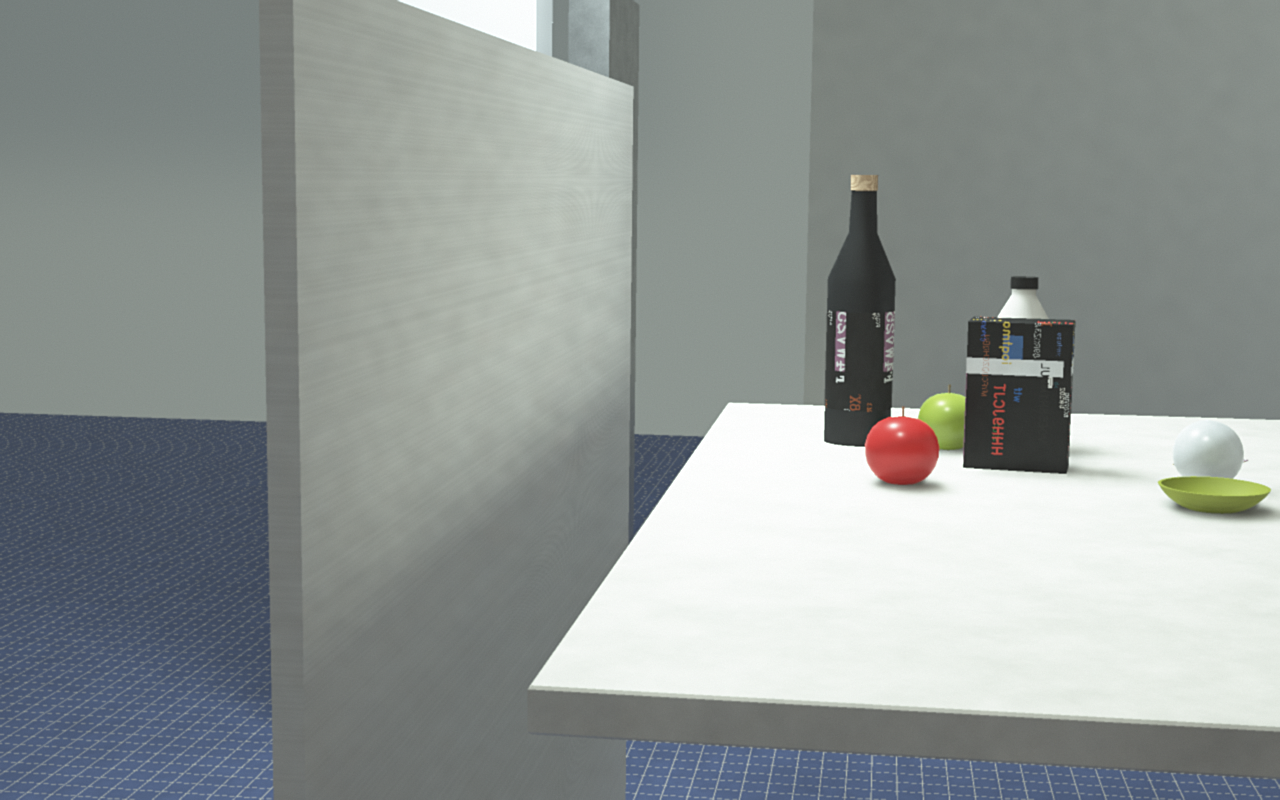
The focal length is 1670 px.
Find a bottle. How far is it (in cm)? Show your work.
Position in the image: (859, 326)
Opposite edges: (856, 446), (864, 175)
Apparent span = sqrt((864 - 856)^2 + (446 - 175)^2) = 271 px
Real span ≈ 30.1 cm
Depth = focal length * real span / apparent span = 1670 * 30.1 / 271 = 185.5 cm
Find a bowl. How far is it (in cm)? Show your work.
Position in the image: (1214, 485)
Opposite edges: (1163, 491), (1264, 498)
Apparent span = sqrt((1264 - 1163)^2 + (498 - 491)^2) = 101 px
Real span ≈ 8.6 cm
Depth = focal length * real span / apparent span = 1670 * 8.6 / 101 = 142.2 cm
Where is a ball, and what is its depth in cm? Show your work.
Position in the image: (1208, 450)
Opposite edges: (1173, 446), (1243, 450)
Apparent span = sqrt((1243 - 1173)^2 + (450 - 446)^2) = 70 px
Real span ≈ 6.4 cm
Depth = focal length * real span / apparent span = 1670 * 6.4 / 70 = 152.7 cm
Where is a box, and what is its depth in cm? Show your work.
Position in the image: (1018, 394)
Opposite edges: (1015, 470), (1022, 318)
Apparent span = sqrt((1022 - 1015)^2 + (470 - 318)^2) = 152 px
Real span ≈ 15.6 cm
Depth = focal length * real span / apparent span = 1670 * 15.6 / 152 = 171.4 cm
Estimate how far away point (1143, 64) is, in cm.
495.5
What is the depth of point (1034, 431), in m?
1.71
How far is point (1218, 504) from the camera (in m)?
1.49
